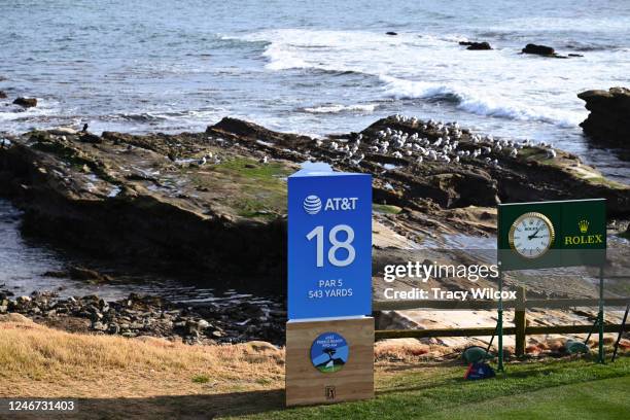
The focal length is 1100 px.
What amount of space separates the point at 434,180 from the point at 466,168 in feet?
7.85

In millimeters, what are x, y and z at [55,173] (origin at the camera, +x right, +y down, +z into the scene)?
(-8567, -1204, 36094)

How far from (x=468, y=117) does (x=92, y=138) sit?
72.4ft

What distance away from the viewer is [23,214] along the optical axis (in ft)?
123

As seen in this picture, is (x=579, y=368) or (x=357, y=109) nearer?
(x=579, y=368)

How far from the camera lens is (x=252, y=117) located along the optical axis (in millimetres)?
54375

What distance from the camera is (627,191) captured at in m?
37.1

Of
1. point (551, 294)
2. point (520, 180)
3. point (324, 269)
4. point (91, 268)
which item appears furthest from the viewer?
point (520, 180)

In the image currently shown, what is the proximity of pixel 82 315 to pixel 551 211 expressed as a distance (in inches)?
568

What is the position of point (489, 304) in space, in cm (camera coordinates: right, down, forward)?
(258, 139, 1622)

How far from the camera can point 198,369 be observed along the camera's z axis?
54.5 ft

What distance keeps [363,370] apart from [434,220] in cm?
1814

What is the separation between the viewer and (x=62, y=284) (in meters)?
29.7

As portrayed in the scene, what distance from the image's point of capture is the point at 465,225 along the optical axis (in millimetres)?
32094

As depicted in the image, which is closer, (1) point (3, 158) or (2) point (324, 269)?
(2) point (324, 269)

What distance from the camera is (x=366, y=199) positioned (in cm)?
1418

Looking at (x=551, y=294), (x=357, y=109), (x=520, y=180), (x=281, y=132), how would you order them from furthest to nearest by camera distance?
(x=357, y=109) → (x=281, y=132) → (x=520, y=180) → (x=551, y=294)

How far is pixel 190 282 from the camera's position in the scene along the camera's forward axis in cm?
3008

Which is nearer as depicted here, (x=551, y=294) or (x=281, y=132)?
(x=551, y=294)

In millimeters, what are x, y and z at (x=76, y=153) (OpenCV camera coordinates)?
(-8181, -1926, 37594)

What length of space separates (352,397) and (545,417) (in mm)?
2617

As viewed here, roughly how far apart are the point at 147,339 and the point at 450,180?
20182 millimetres

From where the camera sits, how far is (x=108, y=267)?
3167cm
